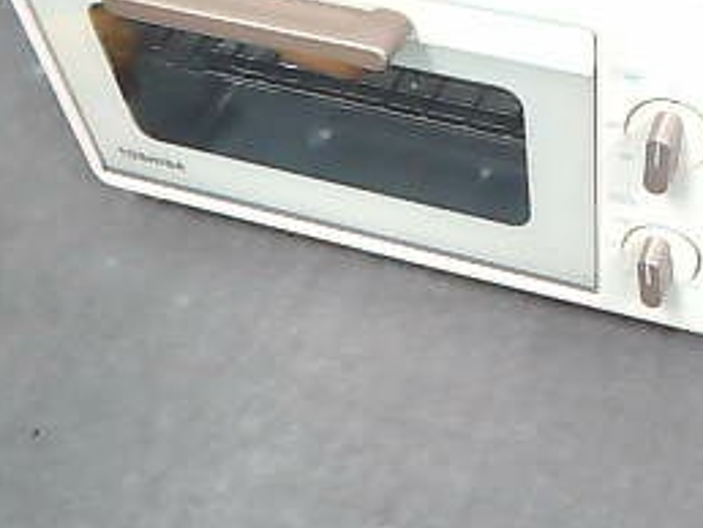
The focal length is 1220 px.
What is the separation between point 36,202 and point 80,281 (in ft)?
0.236

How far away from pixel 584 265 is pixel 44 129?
371mm

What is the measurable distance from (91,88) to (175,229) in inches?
4.08

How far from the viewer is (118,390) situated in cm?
65.4

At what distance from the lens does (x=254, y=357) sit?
0.656m

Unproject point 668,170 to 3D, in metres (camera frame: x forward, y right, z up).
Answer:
(0.507, 0.132, 0.039)

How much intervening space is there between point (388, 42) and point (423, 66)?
34 mm

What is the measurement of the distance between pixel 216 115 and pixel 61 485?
0.666 ft

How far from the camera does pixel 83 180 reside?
76.1 centimetres

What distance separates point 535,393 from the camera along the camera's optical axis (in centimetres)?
61.4

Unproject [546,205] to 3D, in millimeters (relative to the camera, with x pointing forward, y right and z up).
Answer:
(575, 91, 28)

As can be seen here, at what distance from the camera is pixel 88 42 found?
2.053ft

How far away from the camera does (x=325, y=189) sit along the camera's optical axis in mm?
637

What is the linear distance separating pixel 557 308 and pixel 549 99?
15.5 centimetres

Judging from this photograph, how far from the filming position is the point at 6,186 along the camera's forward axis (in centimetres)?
76.6

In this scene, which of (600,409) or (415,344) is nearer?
(600,409)

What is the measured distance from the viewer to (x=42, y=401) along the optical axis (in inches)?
25.85

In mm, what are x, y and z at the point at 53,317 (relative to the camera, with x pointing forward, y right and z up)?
(693, -162, -30)

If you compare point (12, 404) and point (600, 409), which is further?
point (12, 404)

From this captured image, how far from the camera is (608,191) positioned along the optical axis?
54.7cm
